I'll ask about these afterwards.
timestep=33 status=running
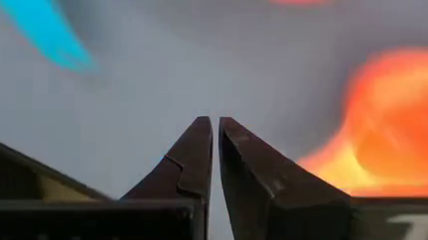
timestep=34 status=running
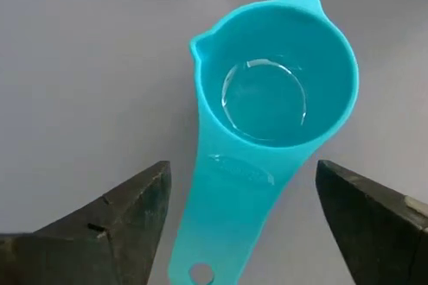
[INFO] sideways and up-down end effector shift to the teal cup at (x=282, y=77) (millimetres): right by 22, then up by 30
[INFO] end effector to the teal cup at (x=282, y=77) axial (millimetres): 54
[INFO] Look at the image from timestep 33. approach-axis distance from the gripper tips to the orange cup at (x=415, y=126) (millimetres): 82
